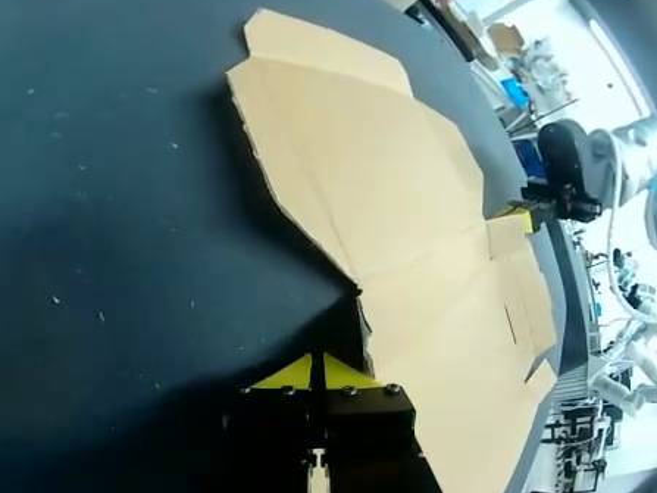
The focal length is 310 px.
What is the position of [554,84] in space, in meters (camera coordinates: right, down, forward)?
(3.249, -2.299, 3.064)

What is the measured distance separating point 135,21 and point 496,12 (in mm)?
4786

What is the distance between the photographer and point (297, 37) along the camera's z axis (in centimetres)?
17.1

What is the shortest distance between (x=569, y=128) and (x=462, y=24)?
1194 millimetres

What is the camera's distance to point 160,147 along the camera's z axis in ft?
0.330

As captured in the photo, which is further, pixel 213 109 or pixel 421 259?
pixel 421 259

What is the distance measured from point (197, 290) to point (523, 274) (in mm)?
327

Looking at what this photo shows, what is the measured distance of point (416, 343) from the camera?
0.153 metres

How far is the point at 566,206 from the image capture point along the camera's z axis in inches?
10.40

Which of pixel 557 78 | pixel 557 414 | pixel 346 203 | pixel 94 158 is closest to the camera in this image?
pixel 94 158

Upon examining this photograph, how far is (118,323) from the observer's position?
2.96 inches

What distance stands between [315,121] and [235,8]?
0.108 meters

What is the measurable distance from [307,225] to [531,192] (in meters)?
0.343

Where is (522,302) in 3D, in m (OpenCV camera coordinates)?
(0.218, 0.062, 0.294)

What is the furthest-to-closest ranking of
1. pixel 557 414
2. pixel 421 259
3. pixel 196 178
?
pixel 557 414, pixel 421 259, pixel 196 178

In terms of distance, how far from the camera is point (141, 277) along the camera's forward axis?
3.32 inches

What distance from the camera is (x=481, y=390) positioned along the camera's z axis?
19.1cm

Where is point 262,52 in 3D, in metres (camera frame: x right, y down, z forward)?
(-0.038, -0.113, 0.152)

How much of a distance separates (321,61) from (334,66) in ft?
0.041

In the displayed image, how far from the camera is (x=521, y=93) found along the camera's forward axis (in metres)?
1.494

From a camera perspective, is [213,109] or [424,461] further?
[213,109]

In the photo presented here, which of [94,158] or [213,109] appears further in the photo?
[213,109]

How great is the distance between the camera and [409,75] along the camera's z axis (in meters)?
0.297
